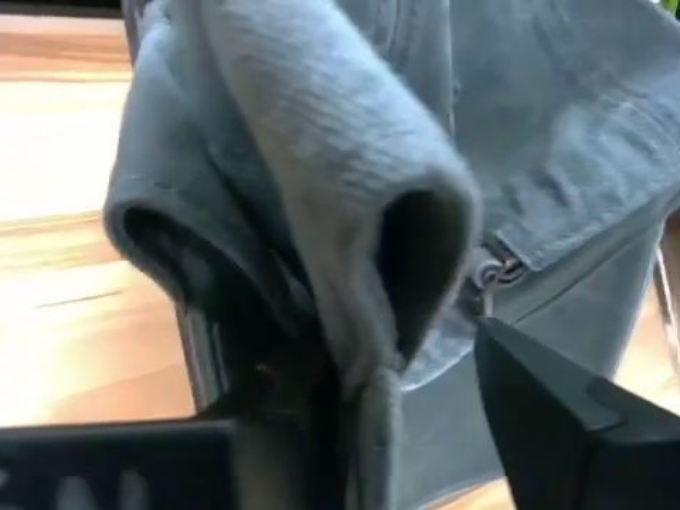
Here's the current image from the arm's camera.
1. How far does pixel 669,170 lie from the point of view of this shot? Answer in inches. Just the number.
5.2
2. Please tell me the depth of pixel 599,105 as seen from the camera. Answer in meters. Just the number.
0.143
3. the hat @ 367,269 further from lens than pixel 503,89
nope
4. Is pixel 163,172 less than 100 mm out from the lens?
yep
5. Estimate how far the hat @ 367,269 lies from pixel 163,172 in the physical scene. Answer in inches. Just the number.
1.6
